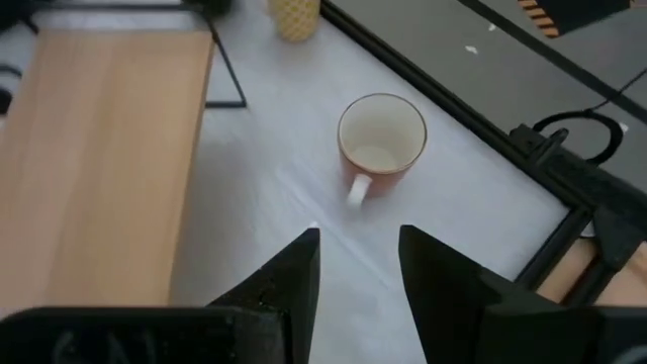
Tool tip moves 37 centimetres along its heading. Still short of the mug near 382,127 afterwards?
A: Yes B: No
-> B
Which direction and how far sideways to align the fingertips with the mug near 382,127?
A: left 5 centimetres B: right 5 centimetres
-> B
